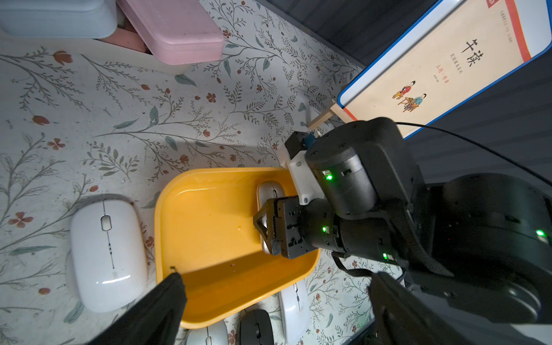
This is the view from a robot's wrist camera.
Scanning the photo bottom row first and moving up, which gets encountered later, the big white mouse @ (269, 189) or the black mouse @ (256, 326)?
Answer:
The big white mouse
If a waterline drawn on the image rose steadily from its bottom edge, which of the black mouse @ (256, 326) or the big white mouse @ (269, 189) would it reach first?
Answer:
The black mouse
